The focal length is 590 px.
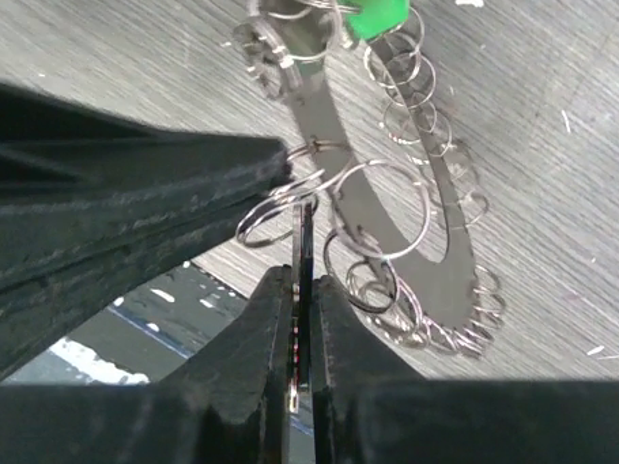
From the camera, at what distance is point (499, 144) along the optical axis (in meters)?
0.254

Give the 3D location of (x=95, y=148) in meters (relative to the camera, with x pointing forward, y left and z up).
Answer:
(0.116, 0.042, 0.016)

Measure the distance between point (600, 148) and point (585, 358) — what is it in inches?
4.51

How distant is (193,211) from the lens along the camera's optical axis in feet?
0.359

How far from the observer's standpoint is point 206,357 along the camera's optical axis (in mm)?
92

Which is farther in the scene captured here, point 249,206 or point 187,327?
point 187,327

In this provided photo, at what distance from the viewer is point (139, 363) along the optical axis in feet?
1.218

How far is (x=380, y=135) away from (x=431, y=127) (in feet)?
0.075

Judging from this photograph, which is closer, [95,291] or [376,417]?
[376,417]

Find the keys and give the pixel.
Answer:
[373,14]

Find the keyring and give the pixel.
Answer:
(316, 105)

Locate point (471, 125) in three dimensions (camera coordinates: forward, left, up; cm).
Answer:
(25.2, -7.0, 4.6)

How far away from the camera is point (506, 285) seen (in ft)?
0.945

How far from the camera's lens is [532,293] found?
0.287 metres

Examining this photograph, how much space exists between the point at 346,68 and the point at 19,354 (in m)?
0.186

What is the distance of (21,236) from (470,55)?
19.7cm

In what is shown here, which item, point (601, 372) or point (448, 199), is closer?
point (448, 199)

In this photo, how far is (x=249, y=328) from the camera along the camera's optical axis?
0.336 ft

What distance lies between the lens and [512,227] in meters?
0.272
